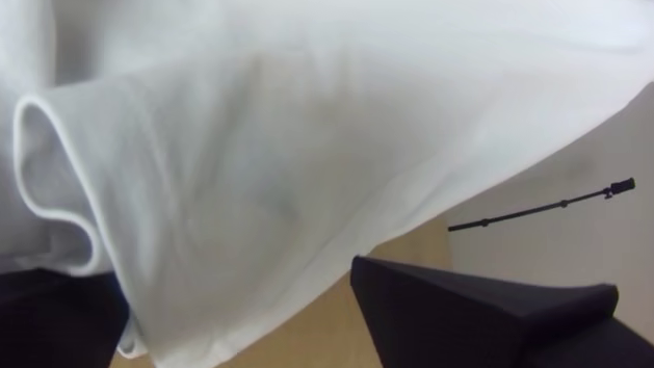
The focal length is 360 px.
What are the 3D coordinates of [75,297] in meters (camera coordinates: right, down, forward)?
(-0.052, 0.025, 0.060)

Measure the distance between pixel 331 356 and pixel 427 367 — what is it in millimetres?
189

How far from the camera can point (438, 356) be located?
6.9 centimetres

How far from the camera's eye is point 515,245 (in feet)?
5.022

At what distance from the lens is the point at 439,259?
1.818ft

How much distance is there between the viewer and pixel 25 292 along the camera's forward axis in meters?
0.044

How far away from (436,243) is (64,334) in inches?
21.53

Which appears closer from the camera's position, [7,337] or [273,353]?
[7,337]

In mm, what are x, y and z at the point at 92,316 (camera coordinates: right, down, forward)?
(-54, 33, 67)

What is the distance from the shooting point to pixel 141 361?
0.397 feet

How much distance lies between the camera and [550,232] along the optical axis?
1451 millimetres

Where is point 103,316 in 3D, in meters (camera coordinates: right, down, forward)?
(-0.055, 0.035, 0.074)

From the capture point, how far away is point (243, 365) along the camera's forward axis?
0.558ft

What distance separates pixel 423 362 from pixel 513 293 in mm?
27

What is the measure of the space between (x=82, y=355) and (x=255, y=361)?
0.131 metres

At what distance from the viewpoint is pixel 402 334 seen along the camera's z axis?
8.3 cm

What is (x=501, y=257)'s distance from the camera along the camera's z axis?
156.0 centimetres
